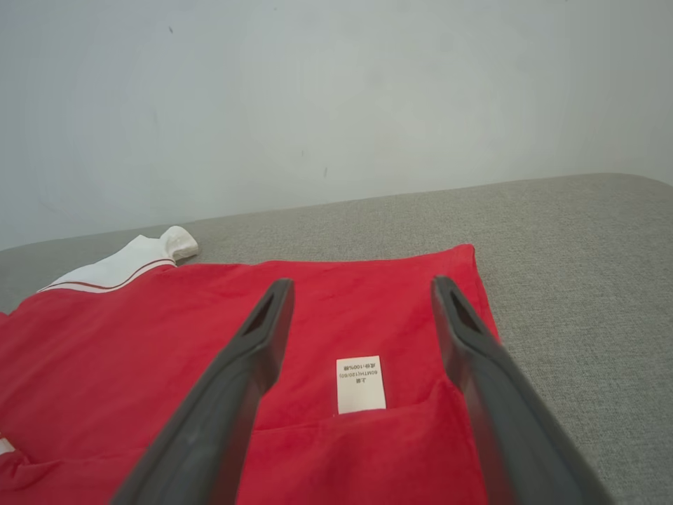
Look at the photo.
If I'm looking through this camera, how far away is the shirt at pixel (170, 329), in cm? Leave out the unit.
26.0
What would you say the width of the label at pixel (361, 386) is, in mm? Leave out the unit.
25
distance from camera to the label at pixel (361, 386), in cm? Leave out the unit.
19.5
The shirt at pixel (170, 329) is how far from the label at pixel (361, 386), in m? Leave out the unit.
0.162
